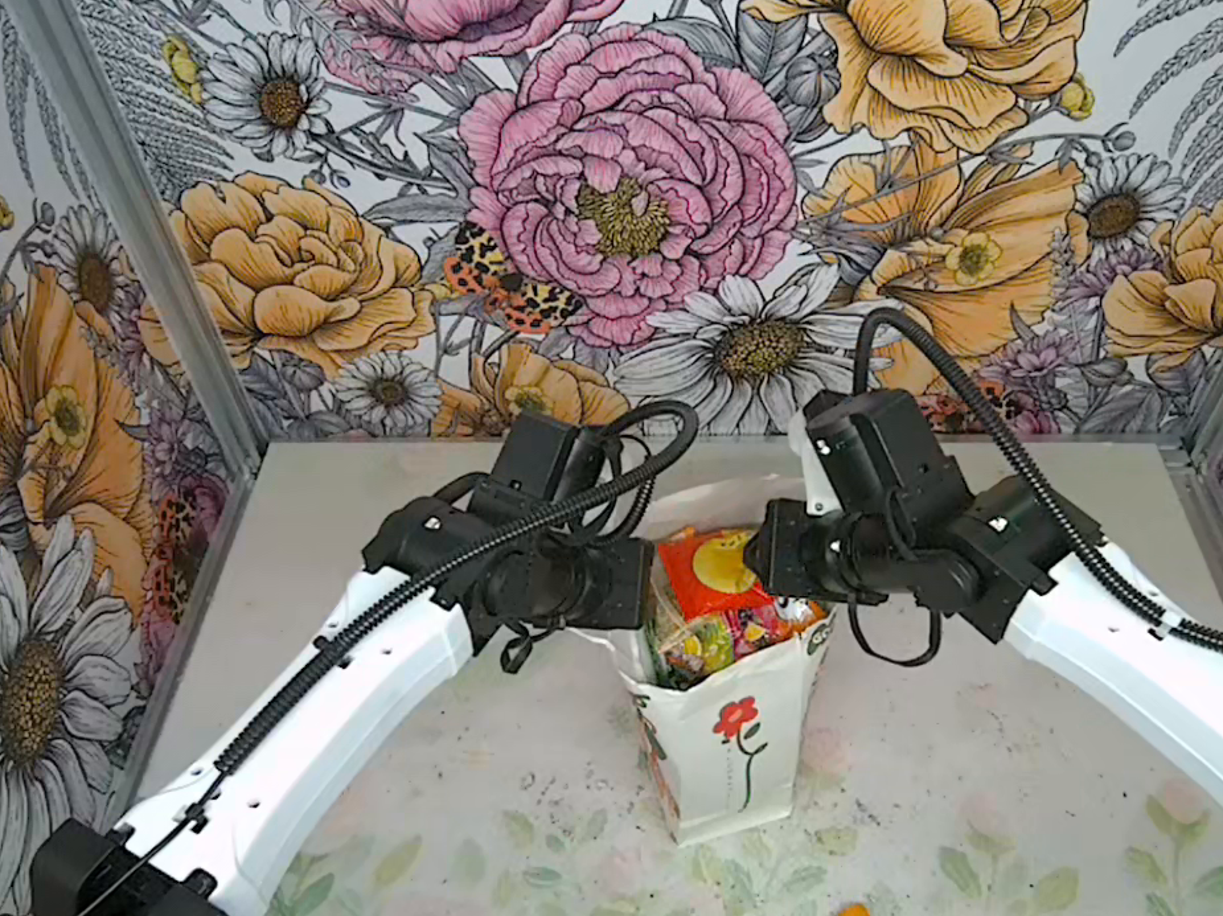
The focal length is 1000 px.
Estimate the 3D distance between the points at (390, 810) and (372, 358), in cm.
52.5
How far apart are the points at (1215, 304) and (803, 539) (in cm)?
73.0
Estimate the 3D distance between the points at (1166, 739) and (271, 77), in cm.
90.8
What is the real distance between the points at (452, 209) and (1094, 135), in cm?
63.8
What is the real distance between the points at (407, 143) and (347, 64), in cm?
8.5
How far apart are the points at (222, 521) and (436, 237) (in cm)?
44.7
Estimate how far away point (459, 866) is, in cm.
89.5
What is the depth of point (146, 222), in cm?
99.0
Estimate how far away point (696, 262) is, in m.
1.07
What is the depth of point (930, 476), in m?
0.58
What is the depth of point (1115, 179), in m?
1.01
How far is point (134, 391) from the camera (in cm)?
101.5
